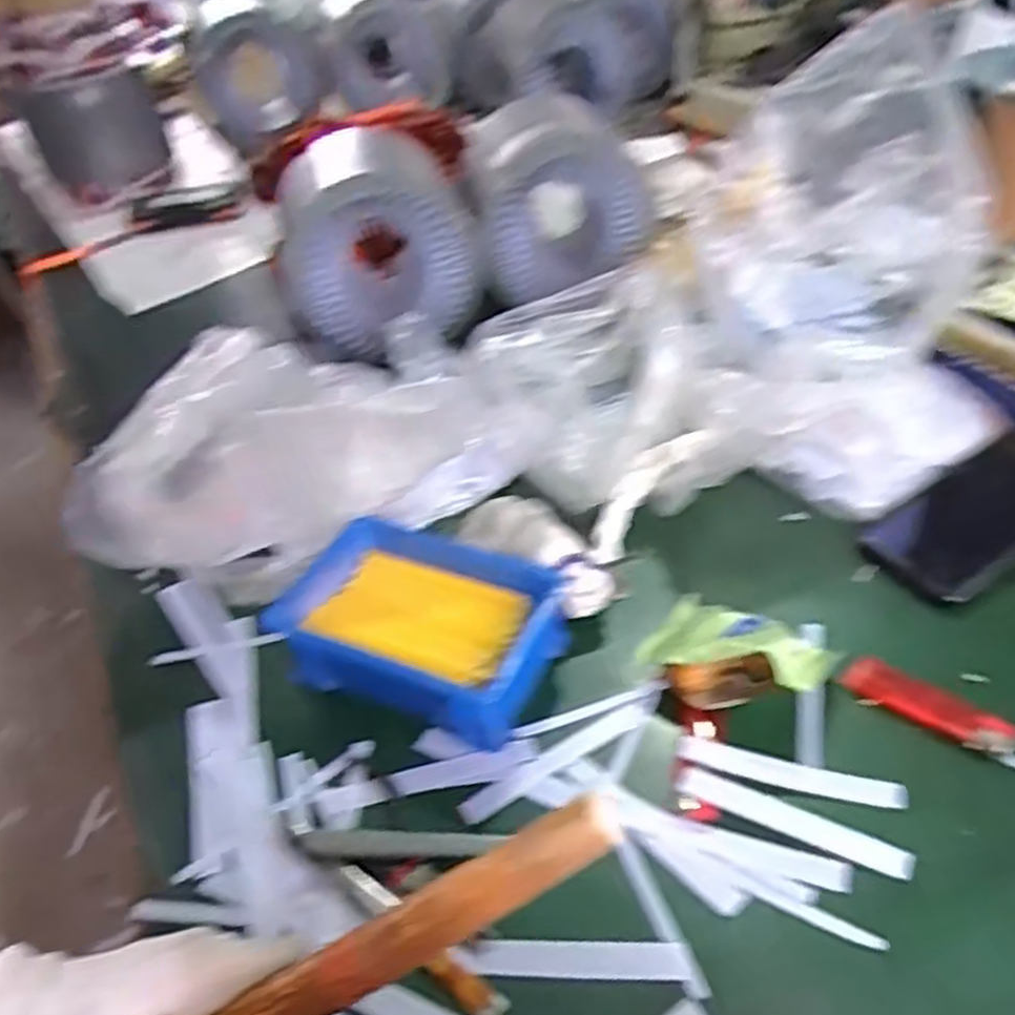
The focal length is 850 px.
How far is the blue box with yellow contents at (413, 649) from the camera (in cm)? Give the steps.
Edge pixels: (276, 598), (533, 698)
Actual size ~ 15.7 cm
Size in pixels = sqrt((533 - 276)**2 + (698 - 598)**2) = 276 px
Depth = focal length * actual size / size in pixels = 850 * 15.7 / 276 = 48.4 cm
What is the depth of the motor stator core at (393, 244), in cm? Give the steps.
Edge pixels: (373, 128), (373, 364)
Actual size ~ 20.4 cm
Size in pixels = 364 - 128 = 236 px
Depth = focal length * actual size / size in pixels = 850 * 20.4 / 236 = 73.5 cm
